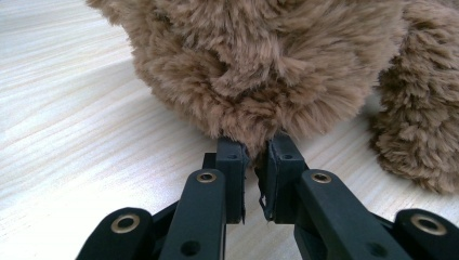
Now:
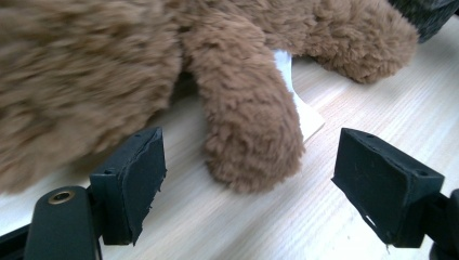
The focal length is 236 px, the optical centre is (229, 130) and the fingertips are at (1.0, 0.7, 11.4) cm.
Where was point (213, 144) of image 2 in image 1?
[412, 133]
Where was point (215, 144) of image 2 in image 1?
[416, 133]
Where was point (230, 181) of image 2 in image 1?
[427, 178]
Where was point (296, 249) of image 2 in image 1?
out of view
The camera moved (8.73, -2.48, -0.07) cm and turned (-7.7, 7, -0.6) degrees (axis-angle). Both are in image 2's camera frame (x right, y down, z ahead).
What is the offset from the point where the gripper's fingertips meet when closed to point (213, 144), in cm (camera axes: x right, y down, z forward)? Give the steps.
Match in image 1: (412, 133)
Lens distortion: small
Without the rotation = (412, 133) rotated by (7.7, -7, 0.6) degrees = (371, 104)
Shift in x = 371 - 213 = 158 px
Pixels from centre = 371 - 229 = 142 px
Depth = (focal length * move right - pixels from centre * move ahead) / shift = (236 * 8.73 - 142 * (-0.07)) / 158 = (2060.28 - (-9.94)) / 158 = 2070.22 / 158 = 13.1 cm
Right of the camera = (x - centre x) * depth / focal length = (213 - 229) * 13.1 / 236 = -0.9 cm
Down from the camera = (y - centre y) * depth / focal length = (144 - 130) * 13.1 / 236 = 0.8 cm
From the fingertips = (right, down, depth) - fingertips = (-0.9, 0.8, 13.1) - (1.0, 0.7, 11.4) = (-1.9, 0.1, 1.7) cm
Between the fingers? no
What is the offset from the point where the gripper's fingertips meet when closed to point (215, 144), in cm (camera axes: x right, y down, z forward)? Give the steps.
Match in image 1: (416, 133)
Lens distortion: small
Without the rotation = (416, 133) rotated by (7.7, -7, 0.6) degrees = (374, 104)
Shift in x = 374 - 215 = 159 px
Pixels from centre = 374 - 229 = 145 px
Depth = (focal length * move right - pixels from centre * move ahead) / shift = (236 * 8.73 - 145 * (-0.07)) / 159 = (2060.28 - (-10.15)) / 159 = 2070.43 / 159 = 13.0 cm
Right of the camera = (x - centre x) * depth / focal length = (215 - 229) * 13.0 / 236 = -0.8 cm
Down from the camera = (y - centre y) * depth / focal length = (144 - 130) * 13.0 / 236 = 0.8 cm
From the fingertips = (right, down, depth) - fingertips = (-0.8, 0.8, 13.0) - (1.0, 0.7, 11.4) = (-1.8, 0.1, 1.6) cm
Between the fingers? no
